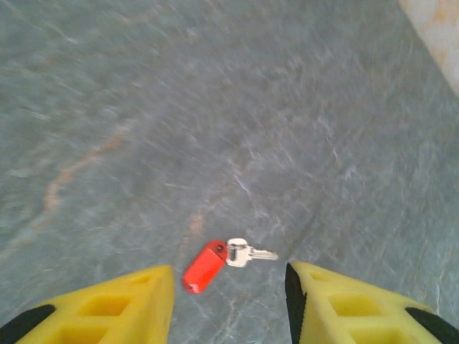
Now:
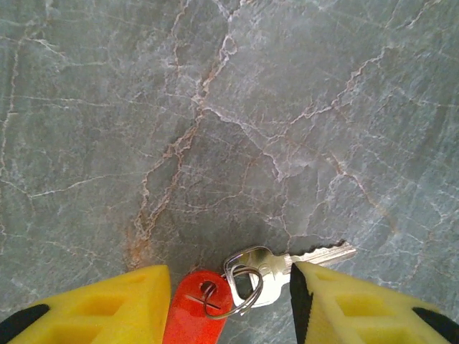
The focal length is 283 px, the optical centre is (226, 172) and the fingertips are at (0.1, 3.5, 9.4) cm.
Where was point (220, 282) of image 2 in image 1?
[225, 247]
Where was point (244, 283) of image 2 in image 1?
[232, 254]
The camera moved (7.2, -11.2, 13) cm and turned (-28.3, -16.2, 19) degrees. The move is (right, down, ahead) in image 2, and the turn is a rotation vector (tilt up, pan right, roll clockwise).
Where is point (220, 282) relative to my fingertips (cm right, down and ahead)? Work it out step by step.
Match in image 1: (225, 247)
Lens distortion: small
With the camera's turn undone = (225, 247) rotated by (28.3, 16.2, -19) degrees = (309, 88)
Parallax in y = 88 - 282 = -194 px
Pixels from centre = 88 - 172 = -84 px
Depth = (focal length * move down - pixels from centre * move ahead) / parallax = (283 * (-11.2) - (-84) * 13) / (-194) = (-3169.6 - (-1092)) / (-194) = -2077.6 / (-194) = 10.7 cm
Right of the camera = (x - centre x) * depth / focal length = (220 - 226) * 10.7 / 283 = -0.2 cm
Down from the camera = (y - centre y) * depth / focal length = (282 - 172) * 10.7 / 283 = 4.2 cm
From the fingertips = (right, down, depth) - fingertips = (-0.2, 4.2, 10.7) - (0.1, 3.5, 9.4) = (-0.3, 0.7, 1.3) cm
If I closed now, would that point be between the fingertips? maybe
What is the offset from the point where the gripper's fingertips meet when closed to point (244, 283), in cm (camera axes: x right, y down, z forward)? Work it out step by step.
Match in image 1: (232, 254)
Lens distortion: small
With the camera's turn undone = (232, 254) rotated by (28.3, 16.2, -19) degrees = (318, 92)
Parallax in y = 92 - 283 = -191 px
Pixels from centre = 92 - 172 = -80 px
Depth = (focal length * move down - pixels from centre * move ahead) / parallax = (283 * (-11.2) - (-80) * 13) / (-191) = (-3169.6 - (-1040)) / (-191) = -2129.6 / (-191) = 11.1 cm
Right of the camera = (x - centre x) * depth / focal length = (244 - 226) * 11.1 / 283 = 0.7 cm
Down from the camera = (y - centre y) * depth / focal length = (283 - 172) * 11.1 / 283 = 4.4 cm
From the fingertips = (right, down, depth) - fingertips = (0.7, 4.4, 11.1) - (0.1, 3.5, 9.4) = (0.6, 0.9, 1.7) cm
If I closed now, would that point be between the fingertips? maybe
